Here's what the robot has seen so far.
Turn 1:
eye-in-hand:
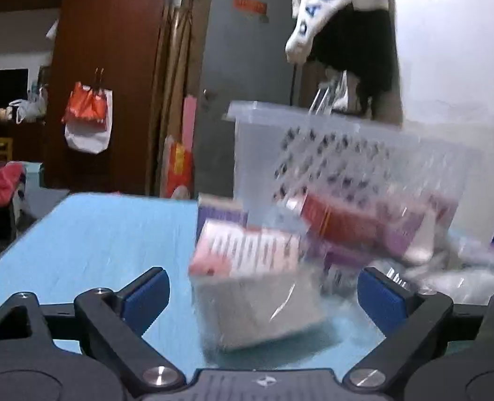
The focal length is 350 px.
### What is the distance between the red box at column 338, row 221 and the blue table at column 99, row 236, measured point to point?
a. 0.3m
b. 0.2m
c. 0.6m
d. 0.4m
b.

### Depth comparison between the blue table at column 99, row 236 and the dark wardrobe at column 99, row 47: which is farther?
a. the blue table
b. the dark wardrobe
b.

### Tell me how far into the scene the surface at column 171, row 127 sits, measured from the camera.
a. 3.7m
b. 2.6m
b.

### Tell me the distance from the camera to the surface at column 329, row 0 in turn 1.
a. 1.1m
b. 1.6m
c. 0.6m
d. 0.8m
a.

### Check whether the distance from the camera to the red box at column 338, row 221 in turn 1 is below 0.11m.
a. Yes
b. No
b.

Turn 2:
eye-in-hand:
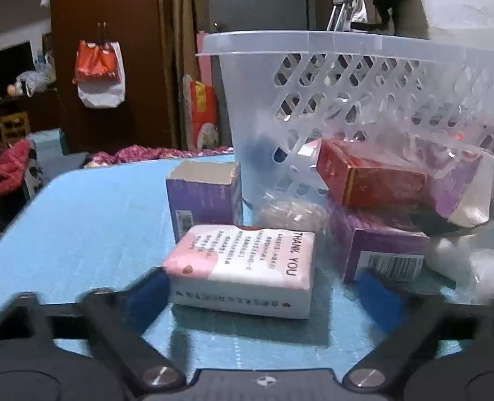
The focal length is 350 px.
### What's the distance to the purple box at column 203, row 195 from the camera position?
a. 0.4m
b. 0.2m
b.

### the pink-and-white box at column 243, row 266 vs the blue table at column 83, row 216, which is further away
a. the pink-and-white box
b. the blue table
b.

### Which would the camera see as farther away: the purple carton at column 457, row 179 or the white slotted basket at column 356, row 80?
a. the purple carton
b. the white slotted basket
b.

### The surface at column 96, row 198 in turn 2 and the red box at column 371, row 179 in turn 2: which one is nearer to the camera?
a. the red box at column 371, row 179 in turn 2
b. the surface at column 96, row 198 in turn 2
a.

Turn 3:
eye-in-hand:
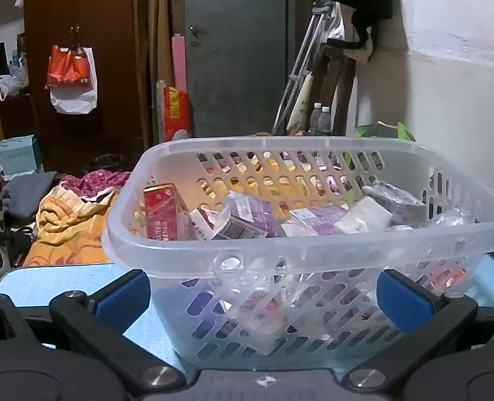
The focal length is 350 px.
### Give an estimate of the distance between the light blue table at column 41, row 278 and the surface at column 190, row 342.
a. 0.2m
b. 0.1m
a.

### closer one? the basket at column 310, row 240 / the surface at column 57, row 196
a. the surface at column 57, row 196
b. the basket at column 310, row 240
b.

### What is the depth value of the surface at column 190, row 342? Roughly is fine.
0.2m

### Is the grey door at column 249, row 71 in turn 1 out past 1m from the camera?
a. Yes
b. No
a.

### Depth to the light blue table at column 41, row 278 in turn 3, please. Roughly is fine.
0.3m

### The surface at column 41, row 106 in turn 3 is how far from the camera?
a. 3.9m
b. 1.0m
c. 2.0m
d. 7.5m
c.

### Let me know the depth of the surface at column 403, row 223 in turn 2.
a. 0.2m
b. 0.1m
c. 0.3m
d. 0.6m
a.

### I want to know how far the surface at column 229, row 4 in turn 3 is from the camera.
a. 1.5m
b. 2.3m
b.

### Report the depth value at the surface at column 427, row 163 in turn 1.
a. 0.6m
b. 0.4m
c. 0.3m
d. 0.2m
c.

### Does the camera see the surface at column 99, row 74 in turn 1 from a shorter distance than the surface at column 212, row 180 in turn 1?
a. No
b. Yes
b.

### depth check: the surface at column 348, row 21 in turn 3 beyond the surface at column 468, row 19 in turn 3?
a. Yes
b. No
a.

